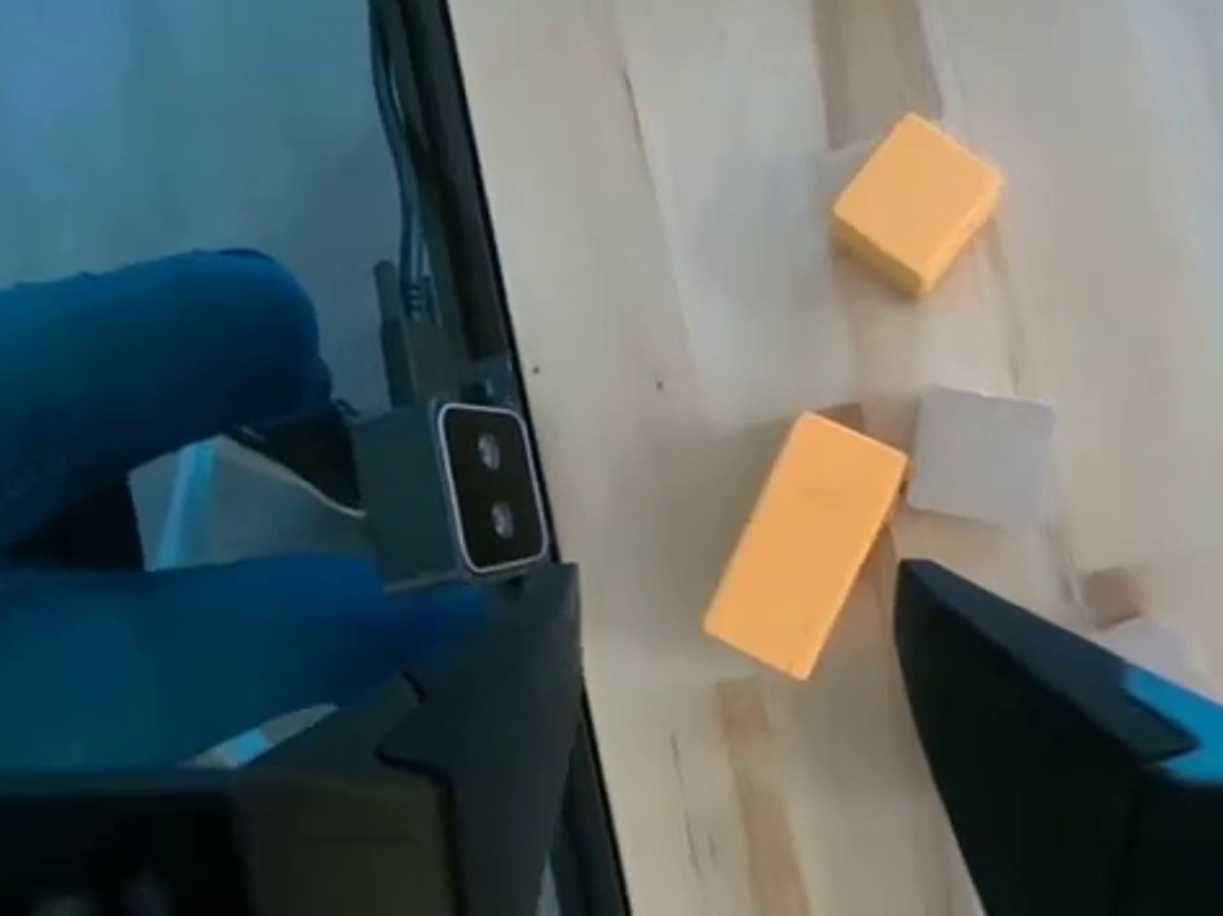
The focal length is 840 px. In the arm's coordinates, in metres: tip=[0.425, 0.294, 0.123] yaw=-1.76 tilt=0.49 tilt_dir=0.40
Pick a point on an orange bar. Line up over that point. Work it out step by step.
Orange bar: pixel (802, 544)
Spot straight below the gripper: (827, 547)
Offset right in the picture: about -0.006 m
Offset up in the picture: about 0.001 m
Picture right, in the arm's axes = (cos(yaw), sin(yaw)) = (cos(-1.76), sin(-1.76)) = (-0.188, -0.982)
Picture up, in the arm's axes = (-sin(yaw), cos(yaw)) = (0.982, -0.188)
Move = offset right * picture right + offset up * picture up = -0.006 * (-0.188, -0.982) + 0.001 * (0.982, -0.188) = (0.002, 0.006) m
Target = tip + move = (0.425, 0.294) + (0.002, 0.006) = (0.427, 0.300) m
Distance to move = sqrt(0.002^2 + 0.006^2) = 0.006 m
Already lined up (within 0.02 m)? 0.006 < 0.02, so yes
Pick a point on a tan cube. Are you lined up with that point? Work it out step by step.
Tan cube: pixel (981, 456)
Spot straight below the gripper: (827, 547)
Offset right in the picture: about 0.035 m
Offset up in the picture: about 0.022 m
Picture right, in the arm's axes = (cos(yaw), sin(yaw)) = (cos(-1.76), sin(-1.76)) = (-0.188, -0.982)
Picture up, in the arm's axes = (-sin(yaw), cos(yaw)) = (0.982, -0.188)
Move = offset right * picture right + offset up * picture up = 0.035 * (-0.188, -0.982) + 0.022 * (0.982, -0.188) = (0.015, -0.039) m
Target = tip + move = (0.425, 0.294) + (0.015, -0.039) = (0.440, 0.255) m
Distance to move = sqrt(0.015^2 + (-0.039)^2) = 0.042 m
Lined up (within 0.02 m)? 0.042 >= 0.02, so no
